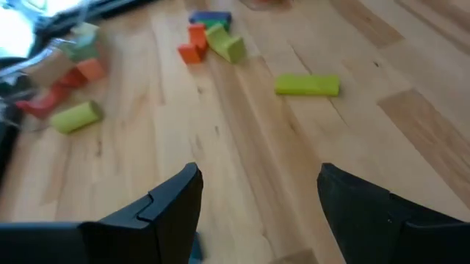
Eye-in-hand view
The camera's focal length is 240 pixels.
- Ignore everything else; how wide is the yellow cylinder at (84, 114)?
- 1.2 inches.
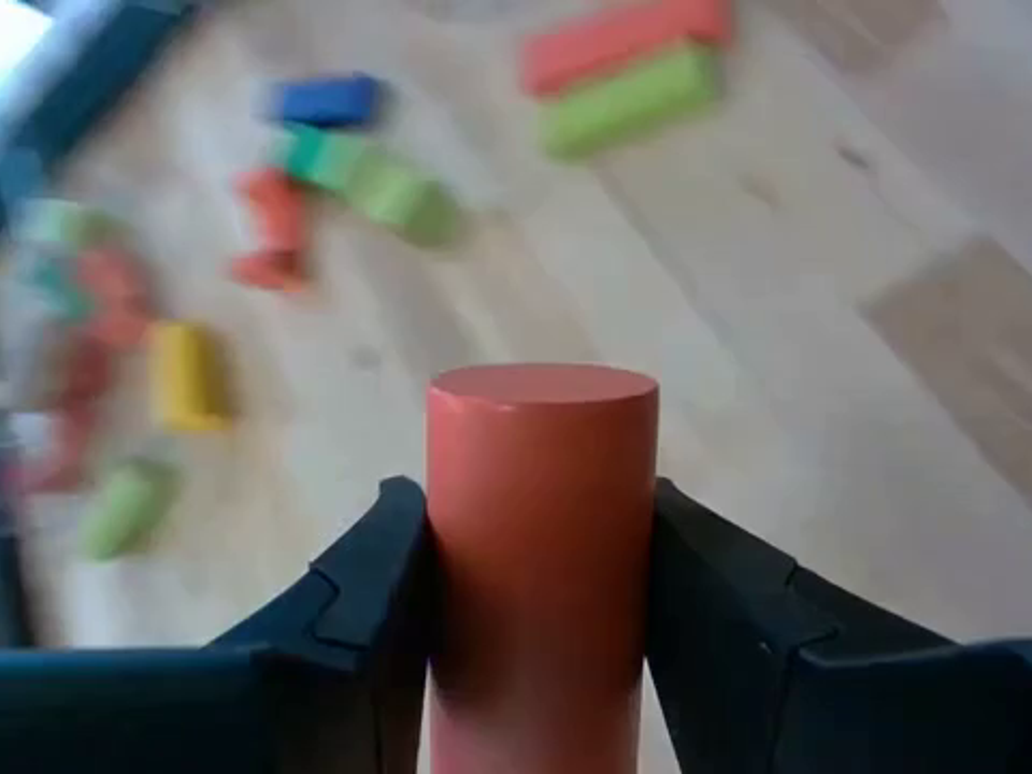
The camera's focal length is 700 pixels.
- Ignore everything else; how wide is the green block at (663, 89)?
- 1.0 inches.
